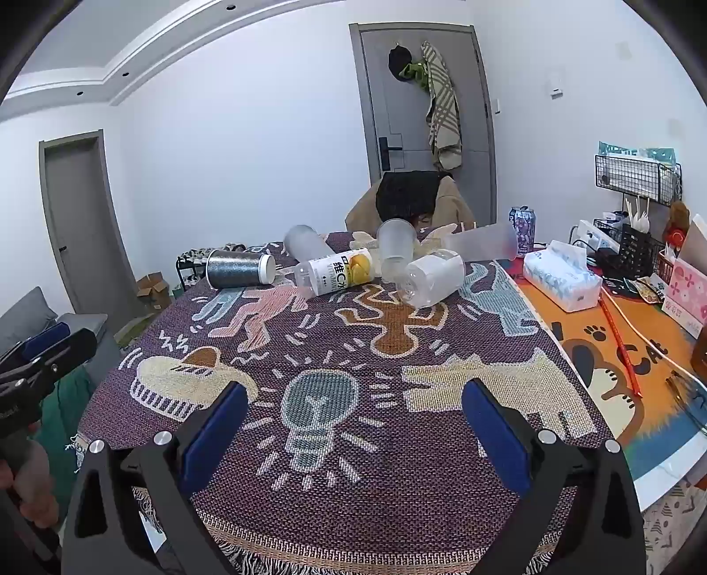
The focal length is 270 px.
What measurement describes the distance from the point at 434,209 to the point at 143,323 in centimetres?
278.1

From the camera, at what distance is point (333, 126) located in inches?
61.03

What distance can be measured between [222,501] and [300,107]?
2.028 metres

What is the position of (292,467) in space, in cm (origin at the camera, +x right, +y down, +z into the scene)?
(-5.1, 13.9, 19.5)

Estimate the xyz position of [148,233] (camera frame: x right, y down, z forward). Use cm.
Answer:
(-200.5, -67.9, 203.4)

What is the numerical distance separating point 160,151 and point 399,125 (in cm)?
199.7

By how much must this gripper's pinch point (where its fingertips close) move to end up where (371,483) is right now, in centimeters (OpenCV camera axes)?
(1.3, 10.3, 4.7)

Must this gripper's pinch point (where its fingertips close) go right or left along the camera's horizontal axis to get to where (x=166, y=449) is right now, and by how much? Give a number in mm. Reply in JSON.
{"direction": "left", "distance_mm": 56}

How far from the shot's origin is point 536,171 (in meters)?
1.045

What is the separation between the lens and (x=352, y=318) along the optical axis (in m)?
0.391

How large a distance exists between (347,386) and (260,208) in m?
1.920

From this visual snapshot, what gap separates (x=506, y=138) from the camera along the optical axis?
4.151 ft

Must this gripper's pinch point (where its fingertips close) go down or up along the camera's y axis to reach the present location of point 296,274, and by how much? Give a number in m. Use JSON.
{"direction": "up", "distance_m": 0.083}

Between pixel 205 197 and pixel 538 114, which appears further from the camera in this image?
pixel 205 197

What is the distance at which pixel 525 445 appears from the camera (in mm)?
61

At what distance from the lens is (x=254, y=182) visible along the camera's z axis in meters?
1.783

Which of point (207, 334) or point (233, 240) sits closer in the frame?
point (207, 334)

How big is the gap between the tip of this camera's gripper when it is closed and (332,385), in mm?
159

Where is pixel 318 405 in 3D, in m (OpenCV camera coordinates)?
(-0.034, 0.102, 0.255)

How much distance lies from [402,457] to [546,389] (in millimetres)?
162

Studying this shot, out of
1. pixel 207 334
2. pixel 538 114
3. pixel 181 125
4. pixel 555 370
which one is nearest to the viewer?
pixel 555 370

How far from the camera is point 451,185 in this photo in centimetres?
93.5

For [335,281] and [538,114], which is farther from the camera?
[538,114]

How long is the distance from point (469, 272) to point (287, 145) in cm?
169.9

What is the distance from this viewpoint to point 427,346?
316 mm

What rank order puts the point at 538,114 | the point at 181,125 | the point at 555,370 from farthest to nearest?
the point at 181,125, the point at 538,114, the point at 555,370

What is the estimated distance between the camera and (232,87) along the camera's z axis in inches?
55.32
